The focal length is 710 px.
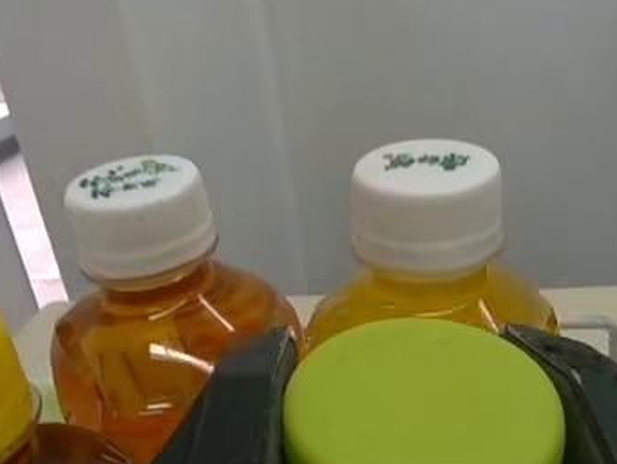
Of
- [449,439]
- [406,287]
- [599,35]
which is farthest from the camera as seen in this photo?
[599,35]

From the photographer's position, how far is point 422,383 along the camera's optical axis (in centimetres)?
7.8

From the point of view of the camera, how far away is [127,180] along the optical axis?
0.533 feet

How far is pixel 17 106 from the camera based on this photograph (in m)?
0.898

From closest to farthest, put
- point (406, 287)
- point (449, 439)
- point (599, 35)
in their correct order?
1. point (449, 439)
2. point (406, 287)
3. point (599, 35)

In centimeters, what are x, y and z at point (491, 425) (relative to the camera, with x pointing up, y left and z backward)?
(-2.0, -1.9, -7.1)

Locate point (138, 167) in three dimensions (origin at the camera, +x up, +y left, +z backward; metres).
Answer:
(0.015, 0.039, -0.168)

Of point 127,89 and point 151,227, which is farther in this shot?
point 127,89

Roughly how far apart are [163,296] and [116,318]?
0.041 feet

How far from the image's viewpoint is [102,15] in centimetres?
82.9

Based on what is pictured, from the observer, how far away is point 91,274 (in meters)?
0.160

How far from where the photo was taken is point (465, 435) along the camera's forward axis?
70 millimetres

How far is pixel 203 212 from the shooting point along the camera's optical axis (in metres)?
0.160

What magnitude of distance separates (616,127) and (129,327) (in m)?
0.812

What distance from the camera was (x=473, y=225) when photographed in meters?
0.127

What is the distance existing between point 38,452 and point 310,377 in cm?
6.8

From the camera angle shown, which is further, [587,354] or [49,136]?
[49,136]

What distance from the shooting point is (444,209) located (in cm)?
12.8

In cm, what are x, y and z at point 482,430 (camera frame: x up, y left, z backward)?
(-2.0, -1.8, -7.1)

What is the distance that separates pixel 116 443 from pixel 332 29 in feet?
2.532

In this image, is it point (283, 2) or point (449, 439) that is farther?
point (283, 2)

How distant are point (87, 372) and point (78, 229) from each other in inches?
1.37
